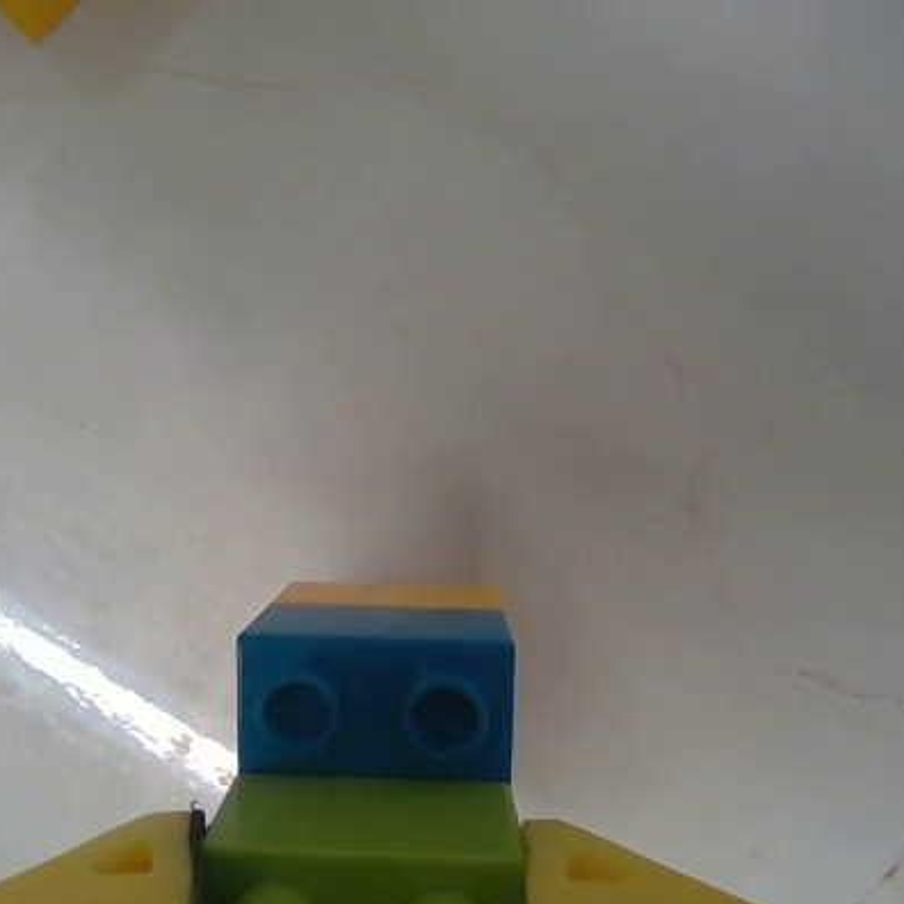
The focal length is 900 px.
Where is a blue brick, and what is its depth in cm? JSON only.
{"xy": [377, 708], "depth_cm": 9.8}
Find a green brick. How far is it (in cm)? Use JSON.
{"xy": [354, 880], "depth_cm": 8.1}
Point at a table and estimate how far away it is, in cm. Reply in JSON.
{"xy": [717, 343], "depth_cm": 16.4}
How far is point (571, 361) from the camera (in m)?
0.167
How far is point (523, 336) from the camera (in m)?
0.167
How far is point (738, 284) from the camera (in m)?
0.162
